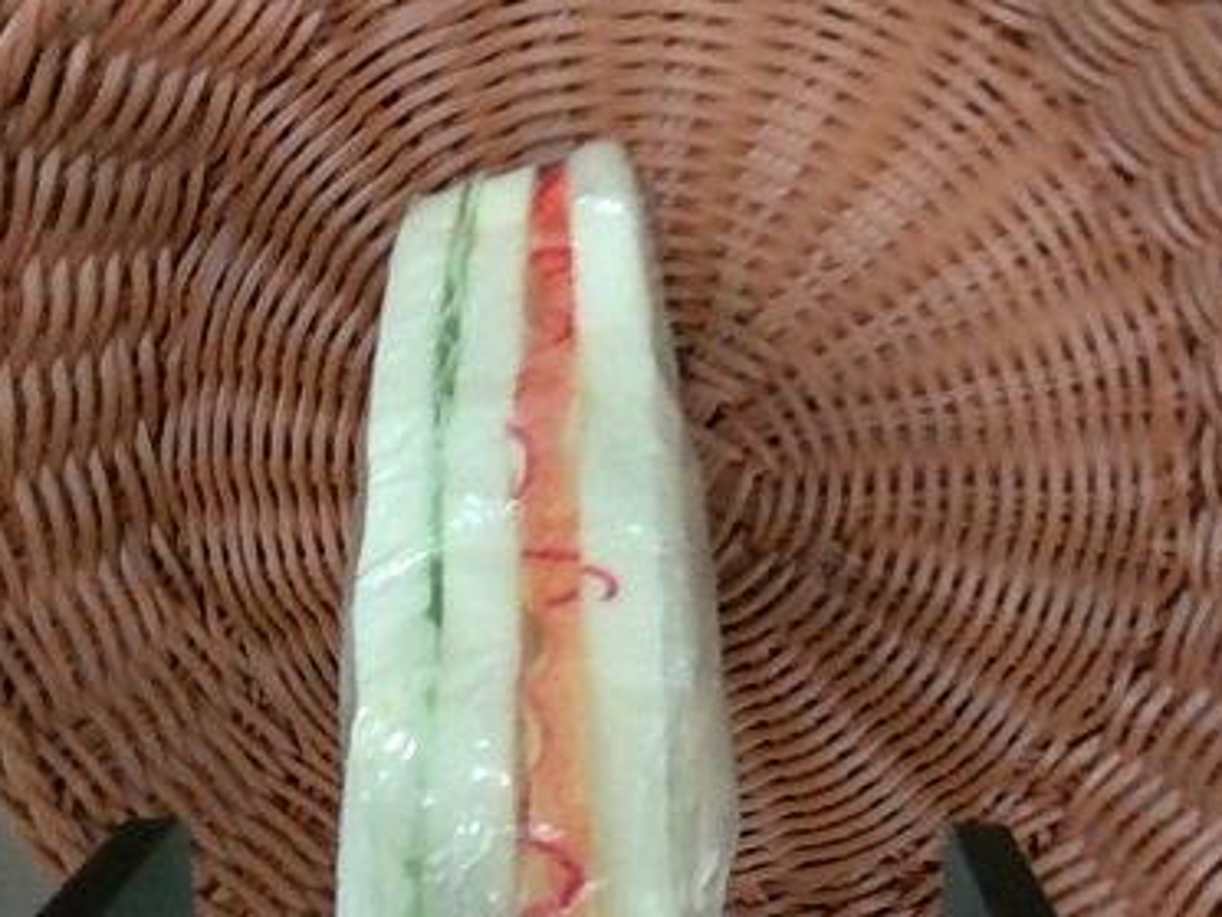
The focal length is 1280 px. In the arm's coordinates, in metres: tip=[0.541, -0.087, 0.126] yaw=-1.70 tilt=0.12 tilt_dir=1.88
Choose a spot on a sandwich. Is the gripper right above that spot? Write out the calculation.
Sandwich: at (527, 632)
Spot straight below the gripper: (596, 787)
Gap right in the image ≈ -0.013 m
Gap up in the image ≈ 0.016 m
Image right, in the arm's axes = (cos(yaw), sin(yaw)) = (cos(-1.70), sin(-1.70)) = (-0.129, -0.992)
Image up, in the arm's axes = (-sin(yaw), cos(yaw)) = (0.992, -0.129)
Move = gap right * image right + gap up * image up = -0.013 * (-0.129, -0.992) + 0.016 * (0.992, -0.129) = (0.018, 0.011) m
Goal = tip + move = (0.541, -0.087) + (0.018, 0.011) = (0.559, -0.076) m
Length of the move = sqrt(0.018^2 + 0.011^2) = 0.021 m
Lined up (within 0.02 m)? 0.021 >= 0.02, so no
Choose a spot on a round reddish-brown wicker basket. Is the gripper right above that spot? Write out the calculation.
Round reddish-brown wicker basket: at (1157, 221)
Spot straight below the gripper: (596, 787)
Gap right in the image ≈ 0.096 m
Gap up in the image ≈ 0.072 m
Image right, in the arm's axes = (cos(yaw), sin(yaw)) = (cos(-1.70), sin(-1.70)) = (-0.129, -0.992)
Image up, in the arm's axes = (-sin(yaw), cos(yaw)) = (0.992, -0.129)
Move = gap right * image right + gap up * image up = 0.096 * (-0.129, -0.992) + 0.072 * (0.992, -0.129) = (0.059, -0.105) m
Goal = tip + move = (0.541, -0.087) + (0.059, -0.105) = (0.600, -0.192) m
Length of the move = sqrt(0.059^2 + (-0.105)^2) = 0.120 m
Lined up (within 0.02 m)? 0.120 >= 0.02, so no
